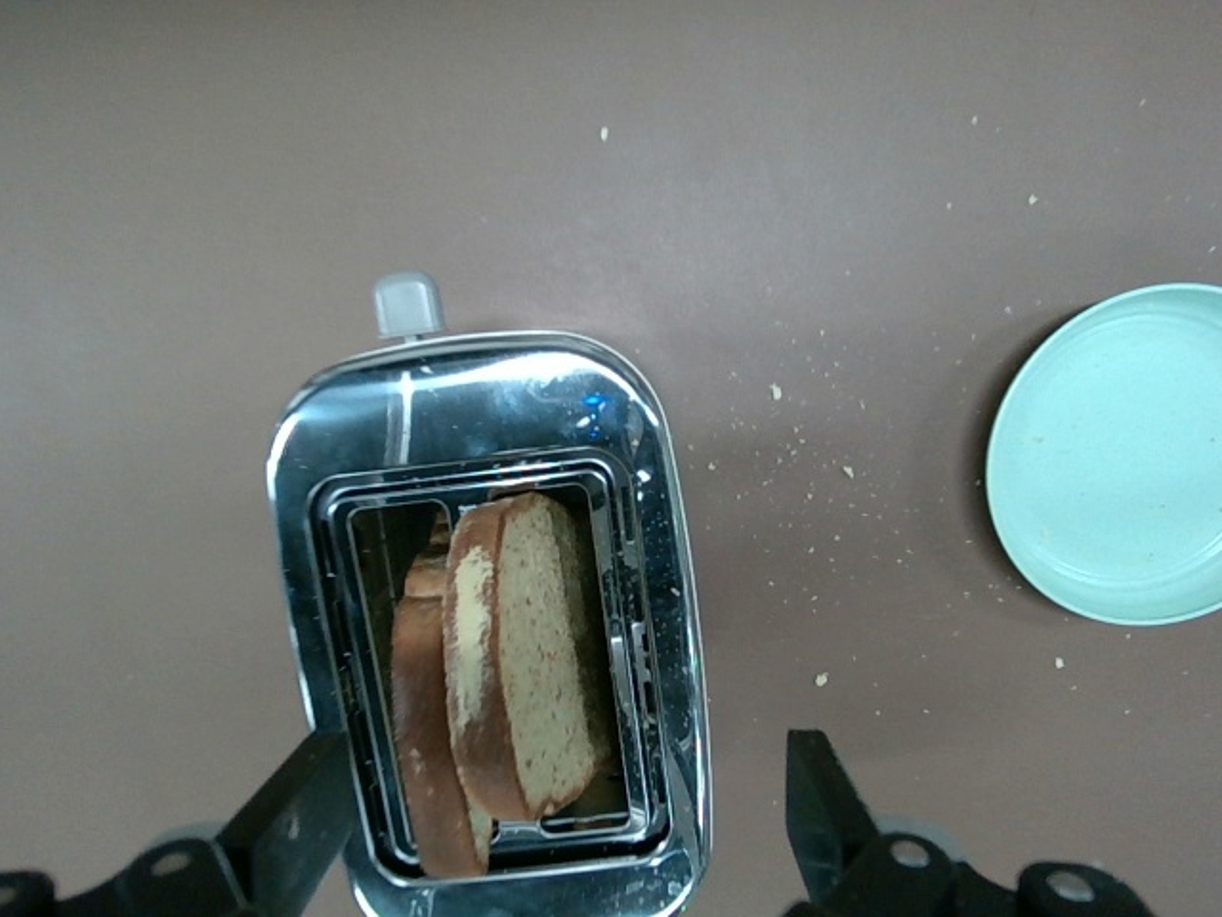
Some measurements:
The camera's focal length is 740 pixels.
Which one is closer up, the blue plate at pixel (1104, 447) or the slice at pixel (527, 677)? The slice is closest.
Longest side of the slice at pixel (527, 677) — how long? I make the slice at pixel (527, 677) about 0.103 metres.
